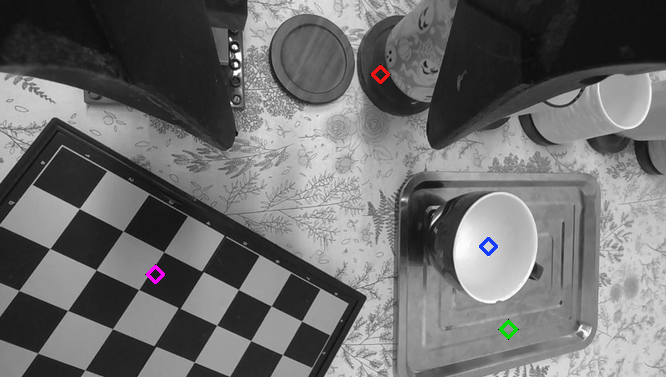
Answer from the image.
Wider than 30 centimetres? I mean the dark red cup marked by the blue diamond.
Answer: no
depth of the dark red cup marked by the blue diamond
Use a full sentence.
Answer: The z-distance from the camera to the dark red cup marked by the blue diamond is 39.1 centimetres.
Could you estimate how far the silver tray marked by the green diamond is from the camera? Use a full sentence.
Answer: The scene depth at the silver tray marked by the green diamond is 45.5 centimetres.
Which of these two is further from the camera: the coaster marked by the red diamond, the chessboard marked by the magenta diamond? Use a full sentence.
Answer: Of the coaster marked by the red diamond and the chessboard marked by the magenta diamond, the more distant from the viewpoint is the coaster.
